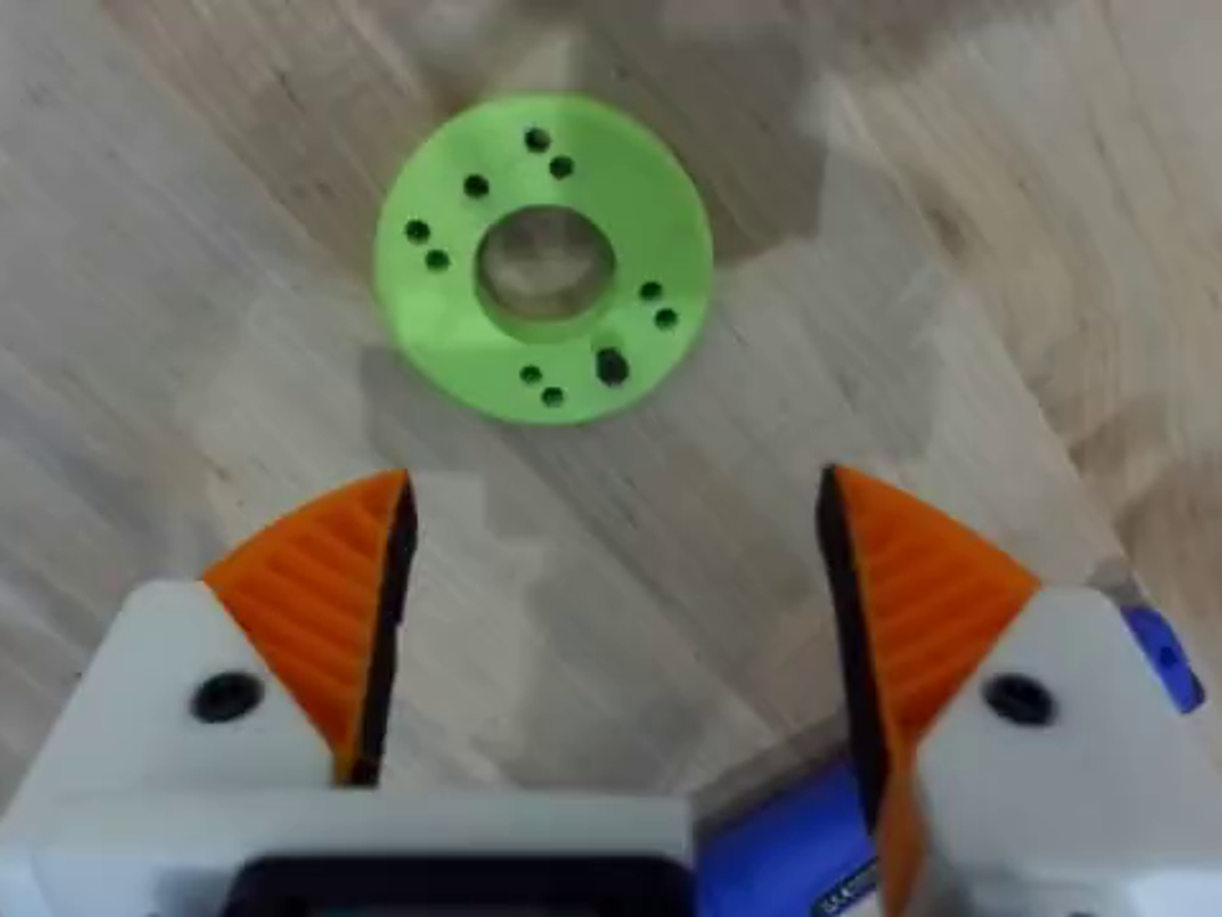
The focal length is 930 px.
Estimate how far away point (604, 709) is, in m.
0.337
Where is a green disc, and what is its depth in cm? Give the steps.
Location: (535, 151)
Edges: (375, 258), (711, 258)
Size in pixels = 711 − 375 = 336 px
Actual size ≈ 8.7 cm
Distance = focal length × actual size / size in pixels = 930 × 8.7 / 336 = 24.1 cm
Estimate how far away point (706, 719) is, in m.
0.342
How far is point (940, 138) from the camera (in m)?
0.252
